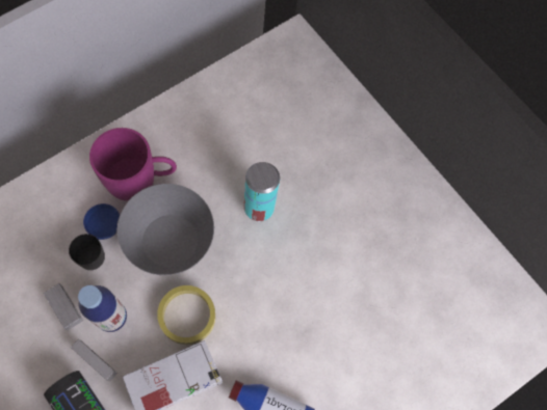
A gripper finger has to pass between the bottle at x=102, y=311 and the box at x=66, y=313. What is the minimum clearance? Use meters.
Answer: 0.019m
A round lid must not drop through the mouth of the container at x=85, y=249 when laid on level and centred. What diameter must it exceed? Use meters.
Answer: 0.052m
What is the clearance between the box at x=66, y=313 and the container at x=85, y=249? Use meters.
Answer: 0.041m
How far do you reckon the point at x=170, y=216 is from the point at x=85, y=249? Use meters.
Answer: 0.154m
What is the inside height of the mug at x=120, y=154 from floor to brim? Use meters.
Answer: 0.093m
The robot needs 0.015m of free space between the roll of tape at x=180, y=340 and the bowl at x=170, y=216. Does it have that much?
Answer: Yes
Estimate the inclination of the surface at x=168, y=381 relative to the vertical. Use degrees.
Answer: 90°
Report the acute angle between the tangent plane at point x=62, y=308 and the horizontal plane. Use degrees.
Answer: 0°
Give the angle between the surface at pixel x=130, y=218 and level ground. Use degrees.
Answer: 66°
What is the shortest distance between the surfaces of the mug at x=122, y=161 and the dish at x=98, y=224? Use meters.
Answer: 0.018m
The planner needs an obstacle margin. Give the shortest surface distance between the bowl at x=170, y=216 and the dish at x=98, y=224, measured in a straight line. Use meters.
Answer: 0.027m
